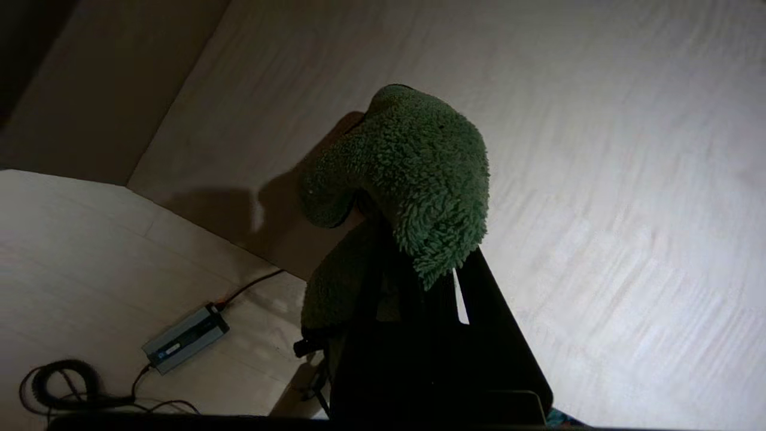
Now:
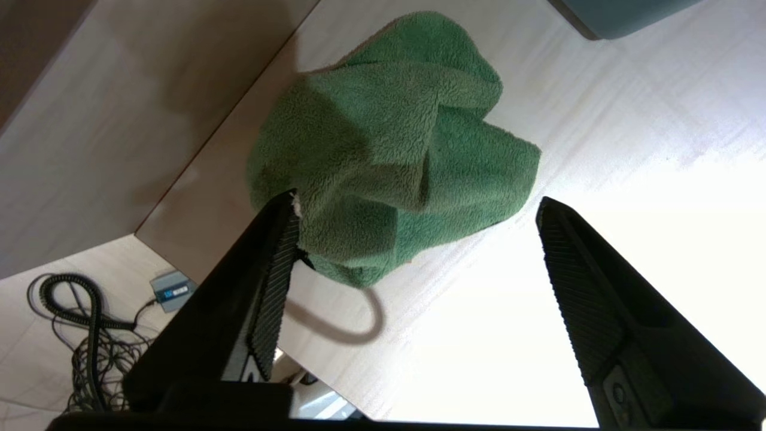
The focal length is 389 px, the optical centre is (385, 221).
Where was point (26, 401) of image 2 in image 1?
out of view
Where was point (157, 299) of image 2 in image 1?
[151, 364]
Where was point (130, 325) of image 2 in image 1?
[130, 399]
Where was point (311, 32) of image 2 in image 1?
[221, 28]
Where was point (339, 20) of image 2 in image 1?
[237, 17]
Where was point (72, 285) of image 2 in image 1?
[64, 372]
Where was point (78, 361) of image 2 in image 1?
out of view
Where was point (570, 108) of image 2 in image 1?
[400, 40]
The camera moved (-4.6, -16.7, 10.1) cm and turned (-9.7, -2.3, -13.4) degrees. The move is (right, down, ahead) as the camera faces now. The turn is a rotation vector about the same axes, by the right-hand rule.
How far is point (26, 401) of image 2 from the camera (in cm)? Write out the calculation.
Match in image 1: out of view, so can't triangulate
Depth by eye ≈ 123.7 cm
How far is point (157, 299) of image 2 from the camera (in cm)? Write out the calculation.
Match in image 1: (151, 364)
Lens distortion: small
With the camera's turn undone = (151, 364) rotated by (9.7, 2.3, 13.4) degrees = (162, 239)
Shift in y = 239 − 299 = -60 px
Pixels from centre = 239 − 221 = 18 px
Depth = (focal length × move down − pixels from centre × move ahead) / shift = (389 × (-16.7) − 18 × 10.1) / (-60) = (-6496.3 − 181.8) / (-60) = -6678.1 / (-60) = 111.3 cm
